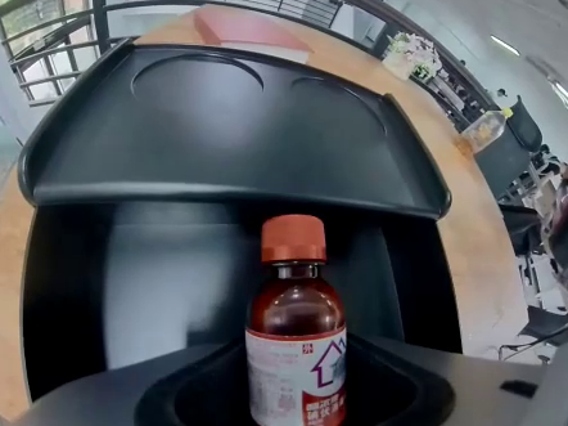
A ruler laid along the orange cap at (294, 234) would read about 27 mm.
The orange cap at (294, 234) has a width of 19 mm.
